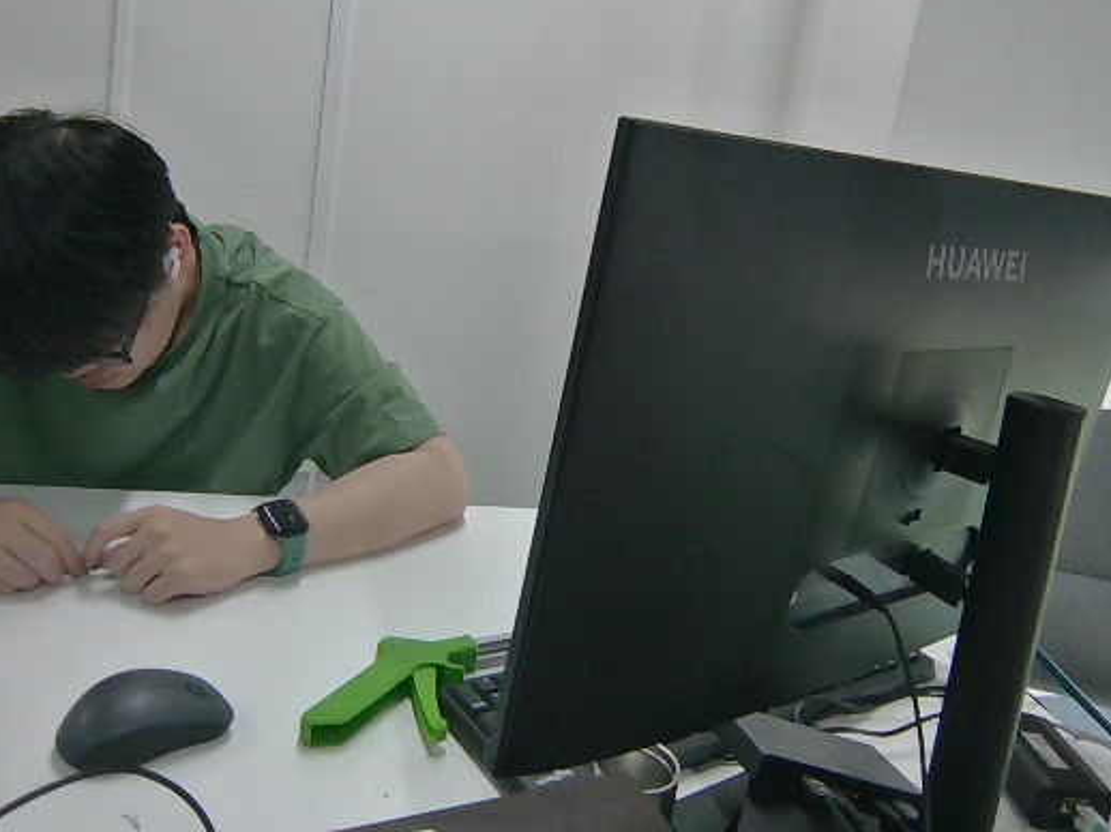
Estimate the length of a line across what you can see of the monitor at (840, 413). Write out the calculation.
Actual size: about 31.6 cm
Endpoints: (781, 701), (892, 161)
Apparent size = sqrt((892 - 781)^2 + (701 - 161)^2) = 551 px
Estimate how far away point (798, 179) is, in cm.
45.8
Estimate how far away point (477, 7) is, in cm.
216.9
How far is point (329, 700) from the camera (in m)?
0.699
